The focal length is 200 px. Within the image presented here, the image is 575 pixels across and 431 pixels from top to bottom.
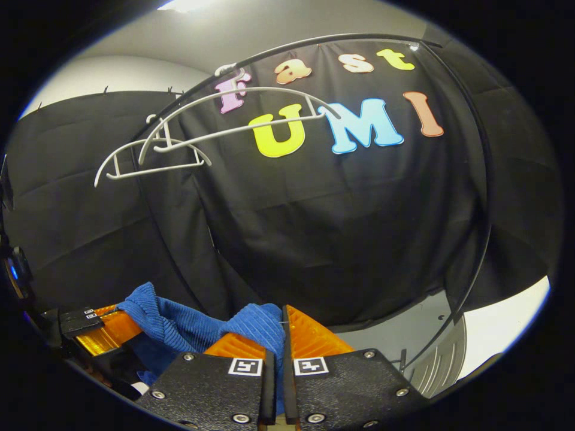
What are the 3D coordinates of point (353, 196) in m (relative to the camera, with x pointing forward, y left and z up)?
(0.753, -0.273, 0.089)

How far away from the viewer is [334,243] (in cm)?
79.6

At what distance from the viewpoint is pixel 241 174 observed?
93.8 centimetres

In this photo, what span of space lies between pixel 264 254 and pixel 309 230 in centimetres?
26.0

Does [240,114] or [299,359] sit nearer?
[299,359]

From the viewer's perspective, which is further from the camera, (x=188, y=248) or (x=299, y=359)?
(x=188, y=248)

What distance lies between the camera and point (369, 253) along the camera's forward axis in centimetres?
76.6

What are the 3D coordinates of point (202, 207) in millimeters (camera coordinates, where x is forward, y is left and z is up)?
(1045, 495, 56)

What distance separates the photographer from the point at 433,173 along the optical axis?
0.649m

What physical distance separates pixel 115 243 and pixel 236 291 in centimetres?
72.0

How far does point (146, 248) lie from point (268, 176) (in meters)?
0.690

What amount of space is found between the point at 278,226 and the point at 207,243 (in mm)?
453

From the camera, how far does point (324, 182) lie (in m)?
0.791

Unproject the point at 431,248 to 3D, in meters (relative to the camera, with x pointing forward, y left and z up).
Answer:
(0.739, -0.718, -0.176)

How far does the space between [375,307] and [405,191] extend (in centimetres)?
70.3

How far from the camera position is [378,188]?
720mm

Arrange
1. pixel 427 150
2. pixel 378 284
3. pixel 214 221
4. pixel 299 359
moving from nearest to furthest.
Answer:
pixel 299 359, pixel 427 150, pixel 378 284, pixel 214 221

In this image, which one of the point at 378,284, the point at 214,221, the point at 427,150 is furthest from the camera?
the point at 214,221

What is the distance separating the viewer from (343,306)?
0.850 metres

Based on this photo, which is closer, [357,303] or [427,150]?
[427,150]

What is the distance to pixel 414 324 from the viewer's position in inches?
30.60

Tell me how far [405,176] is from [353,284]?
598mm

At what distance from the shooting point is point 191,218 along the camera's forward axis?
0.959 metres
